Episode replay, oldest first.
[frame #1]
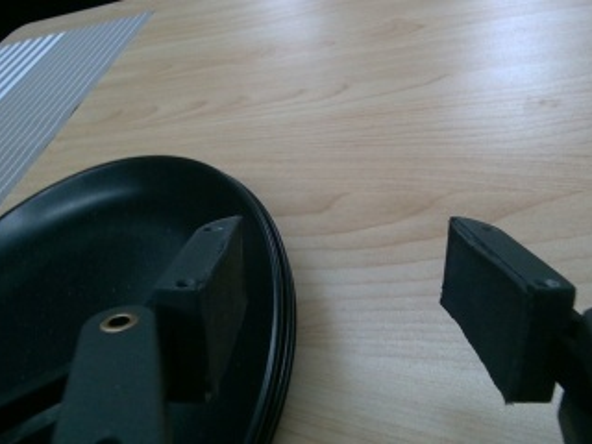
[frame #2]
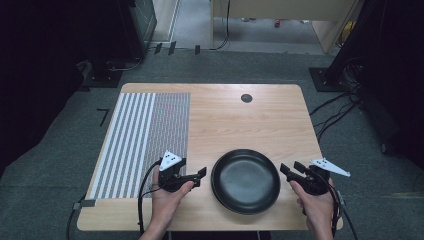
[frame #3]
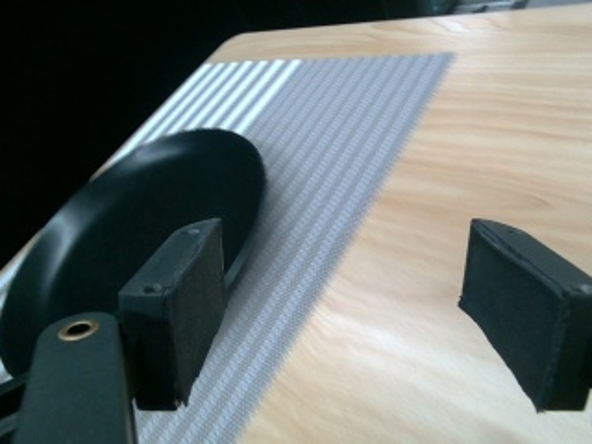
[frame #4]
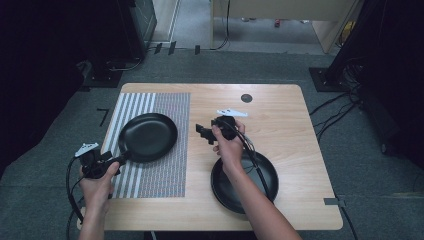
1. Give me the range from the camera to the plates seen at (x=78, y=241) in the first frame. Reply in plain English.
Judging by eye, the plates seen at (x=78, y=241) in the first frame is 234 millimeters from the camera.
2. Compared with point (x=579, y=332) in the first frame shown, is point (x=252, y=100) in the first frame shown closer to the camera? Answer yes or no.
No
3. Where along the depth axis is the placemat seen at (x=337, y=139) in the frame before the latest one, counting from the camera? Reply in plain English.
The placemat seen at (x=337, y=139) in the frame before the latest one is at a depth of 297 millimeters.
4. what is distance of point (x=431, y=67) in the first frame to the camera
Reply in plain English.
Point (x=431, y=67) in the first frame appears at a camera distance of 256 millimeters.
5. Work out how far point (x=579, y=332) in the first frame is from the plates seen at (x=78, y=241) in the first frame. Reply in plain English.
The distance of point (x=579, y=332) in the first frame from the plates seen at (x=78, y=241) in the first frame is about 240 millimeters.
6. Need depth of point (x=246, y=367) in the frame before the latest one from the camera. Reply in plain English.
Point (x=246, y=367) in the frame before the latest one lies at roughly 212 millimeters from the camera.
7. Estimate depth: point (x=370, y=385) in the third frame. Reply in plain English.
The distance from the camera to point (x=370, y=385) in the third frame is 180 millimeters.
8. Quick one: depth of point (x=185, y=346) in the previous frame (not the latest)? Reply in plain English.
Judging by eye, point (x=185, y=346) in the previous frame (not the latest) is 76 millimeters from the camera.
